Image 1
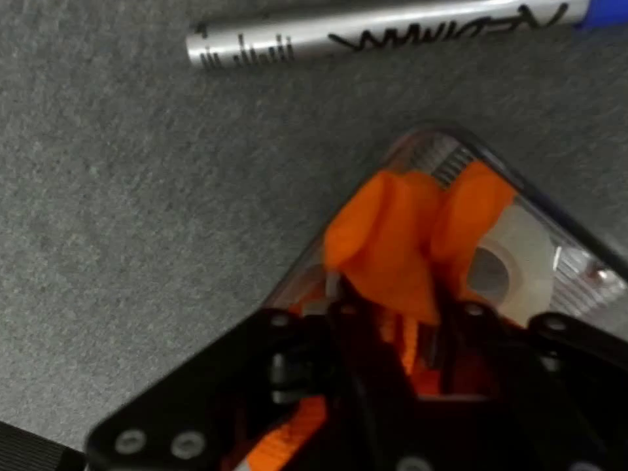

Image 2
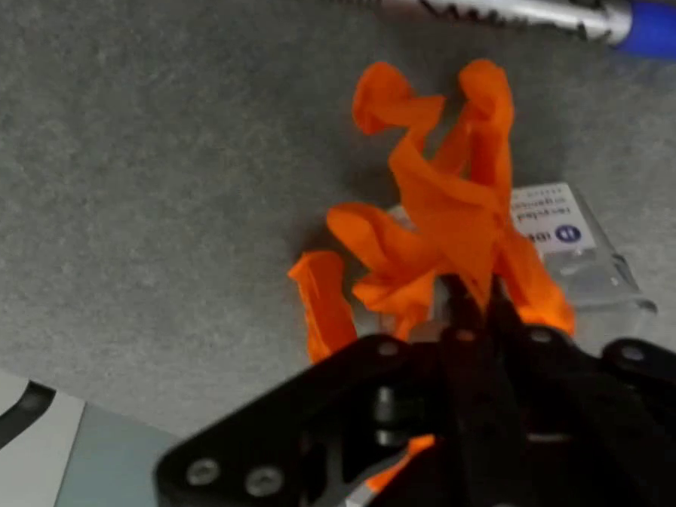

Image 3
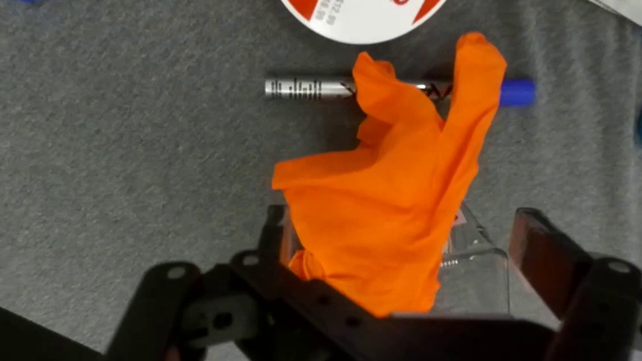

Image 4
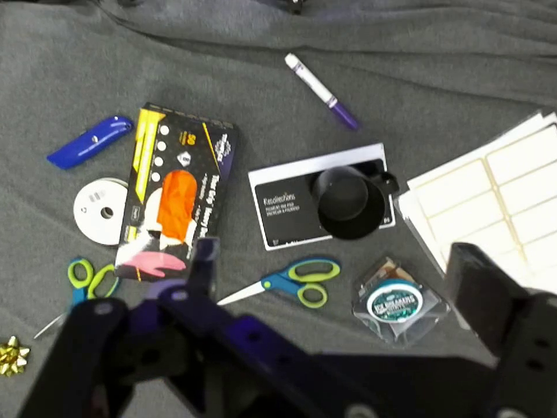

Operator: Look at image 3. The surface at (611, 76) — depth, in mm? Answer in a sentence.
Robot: It's roughly 252 millimeters from the lens.
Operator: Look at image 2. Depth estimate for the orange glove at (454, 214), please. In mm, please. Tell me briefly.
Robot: About 162 millimeters from the camera.
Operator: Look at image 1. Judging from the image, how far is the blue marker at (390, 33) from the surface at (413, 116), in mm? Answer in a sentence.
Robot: The distance is about 33 millimeters.
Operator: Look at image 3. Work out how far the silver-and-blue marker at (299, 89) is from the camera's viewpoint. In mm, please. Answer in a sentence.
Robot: It's about 247 millimeters away.
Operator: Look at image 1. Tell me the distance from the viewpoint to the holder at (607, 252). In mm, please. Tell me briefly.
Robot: 200 millimeters or so.
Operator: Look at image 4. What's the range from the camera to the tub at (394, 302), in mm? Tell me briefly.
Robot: 621 millimeters.
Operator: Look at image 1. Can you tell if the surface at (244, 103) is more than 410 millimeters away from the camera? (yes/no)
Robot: No
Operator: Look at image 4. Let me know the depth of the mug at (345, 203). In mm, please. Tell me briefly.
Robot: Roughly 593 millimeters.
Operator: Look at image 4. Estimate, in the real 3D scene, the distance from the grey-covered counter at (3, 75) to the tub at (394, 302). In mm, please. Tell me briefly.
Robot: About 659 millimeters.
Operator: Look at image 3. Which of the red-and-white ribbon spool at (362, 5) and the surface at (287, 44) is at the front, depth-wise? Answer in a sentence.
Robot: The red-and-white ribbon spool at (362, 5) is closest.
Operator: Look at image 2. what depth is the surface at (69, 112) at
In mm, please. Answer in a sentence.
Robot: The camera is 223 millimeters from the surface at (69, 112).
